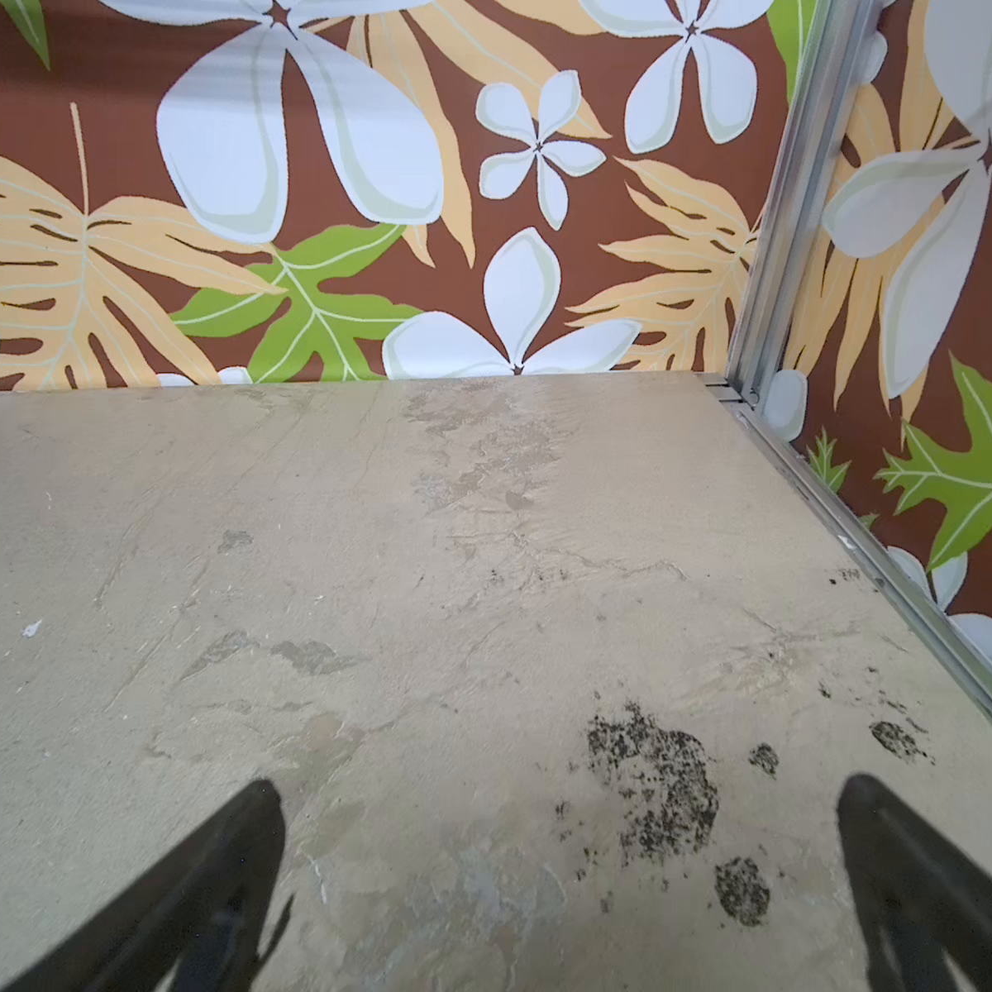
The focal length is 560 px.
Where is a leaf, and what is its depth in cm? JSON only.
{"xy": [323, 325], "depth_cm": 45.7}
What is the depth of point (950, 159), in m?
0.33
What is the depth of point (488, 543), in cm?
31.0
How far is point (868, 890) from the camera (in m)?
0.09
